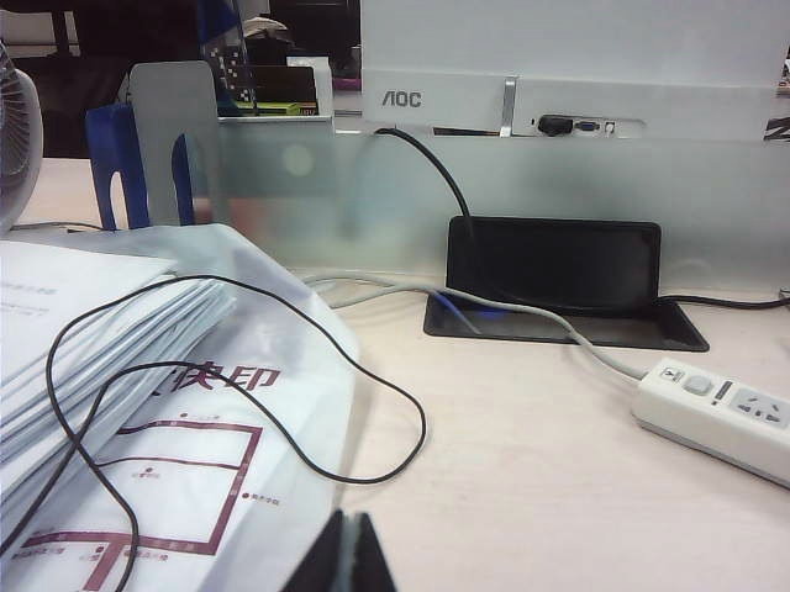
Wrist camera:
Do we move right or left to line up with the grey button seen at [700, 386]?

My answer: right.

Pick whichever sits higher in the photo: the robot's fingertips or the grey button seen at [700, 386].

In the photo, the grey button seen at [700, 386] appears higher than the robot's fingertips.

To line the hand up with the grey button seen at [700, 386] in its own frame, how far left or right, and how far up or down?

The gripper should go 215 mm right and 168 mm down.

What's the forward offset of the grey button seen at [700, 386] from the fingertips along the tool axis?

254 mm.

